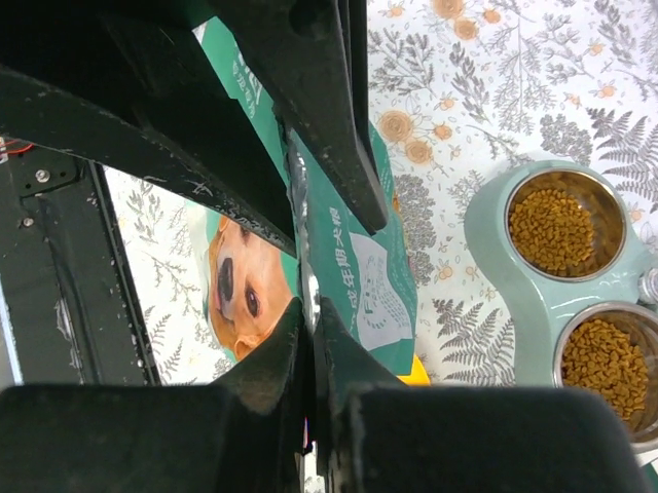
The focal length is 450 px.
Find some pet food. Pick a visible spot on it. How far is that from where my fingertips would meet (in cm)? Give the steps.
Where the fingertips would meet: at (311, 306), depth ~ 14.9 cm
Pet food: at (550, 221), depth ~ 46.4 cm
Ahead = object depth - fingertip depth = 46.4 - 14.9 = 31.5 cm
Right of the fingertips ~ 24.9 cm
Down from the fingertips ~ -5.0 cm
Total distance = sqrt(ahead**2 + right**2 + down**2) = sqrt(31.5**2 + 24.9**2 + (-5.0)**2) = 40.5 cm
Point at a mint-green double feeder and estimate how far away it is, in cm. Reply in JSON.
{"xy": [553, 300], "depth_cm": 42.4}
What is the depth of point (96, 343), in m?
0.465
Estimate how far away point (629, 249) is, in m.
0.436
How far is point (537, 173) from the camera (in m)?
0.455
